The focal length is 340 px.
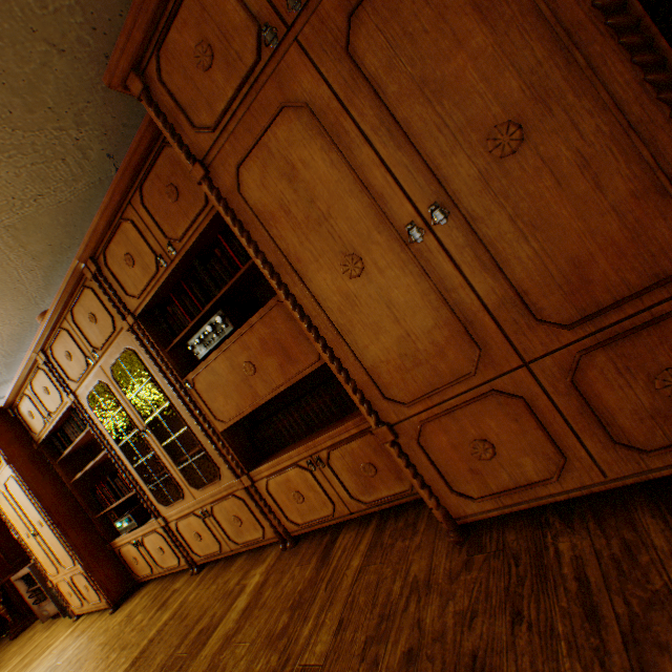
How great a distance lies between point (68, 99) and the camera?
208cm

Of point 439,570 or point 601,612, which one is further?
point 439,570

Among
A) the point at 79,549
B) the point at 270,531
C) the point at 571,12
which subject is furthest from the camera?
the point at 79,549

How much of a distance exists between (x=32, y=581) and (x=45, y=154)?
21.5 ft

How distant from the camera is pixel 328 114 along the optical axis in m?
1.21

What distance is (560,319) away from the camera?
1098mm

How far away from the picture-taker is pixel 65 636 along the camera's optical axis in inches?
156

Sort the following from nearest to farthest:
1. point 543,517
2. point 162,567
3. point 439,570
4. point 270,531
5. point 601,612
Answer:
1. point 601,612
2. point 543,517
3. point 439,570
4. point 270,531
5. point 162,567

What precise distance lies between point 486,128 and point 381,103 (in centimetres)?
35

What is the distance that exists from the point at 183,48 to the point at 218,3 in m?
0.23

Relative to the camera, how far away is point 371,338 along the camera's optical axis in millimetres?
1401

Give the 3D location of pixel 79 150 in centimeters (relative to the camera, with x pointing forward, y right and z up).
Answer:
(241, -184, 133)

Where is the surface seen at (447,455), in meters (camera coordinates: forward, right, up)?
(1.42, 0.47, -0.50)

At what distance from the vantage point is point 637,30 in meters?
0.84

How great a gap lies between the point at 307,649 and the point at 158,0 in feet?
9.05

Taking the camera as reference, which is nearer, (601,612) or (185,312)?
(601,612)

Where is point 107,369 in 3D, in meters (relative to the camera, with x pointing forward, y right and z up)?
(2.77, -1.89, -0.27)

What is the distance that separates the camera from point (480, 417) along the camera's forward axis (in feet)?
4.29

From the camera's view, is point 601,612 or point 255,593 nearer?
point 601,612

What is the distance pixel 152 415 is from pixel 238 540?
1.24 metres

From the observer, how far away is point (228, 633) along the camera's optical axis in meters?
1.97

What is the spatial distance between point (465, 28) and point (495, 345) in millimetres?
976

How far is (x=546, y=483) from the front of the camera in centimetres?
127
